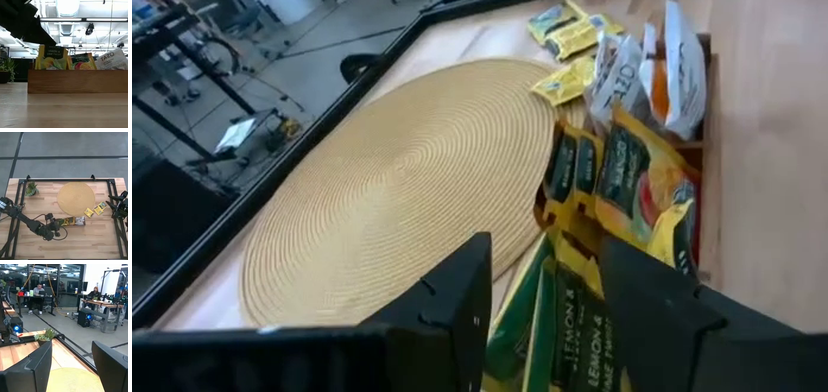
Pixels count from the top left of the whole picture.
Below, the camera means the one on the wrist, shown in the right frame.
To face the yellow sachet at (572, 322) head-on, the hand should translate 11mm right and 39mm down.
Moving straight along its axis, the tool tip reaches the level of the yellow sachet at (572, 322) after 17mm.
